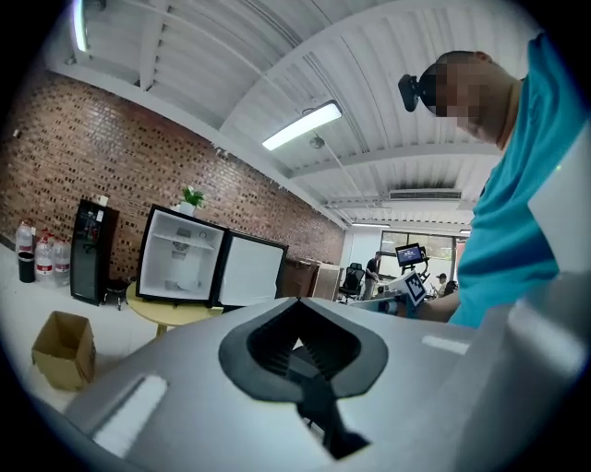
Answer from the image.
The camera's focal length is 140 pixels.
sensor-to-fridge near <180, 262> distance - 2.4 ft
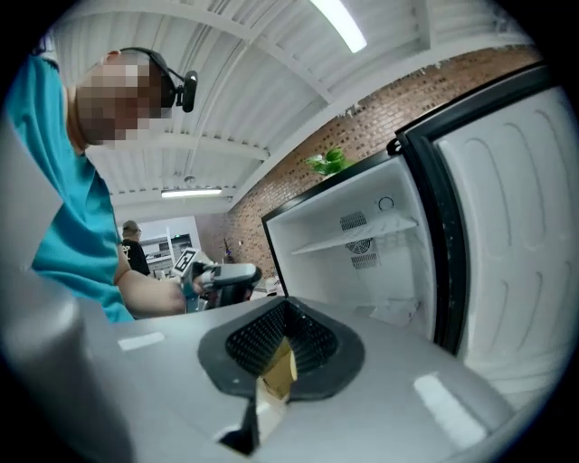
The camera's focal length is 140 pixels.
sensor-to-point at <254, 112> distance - 6.0 ft
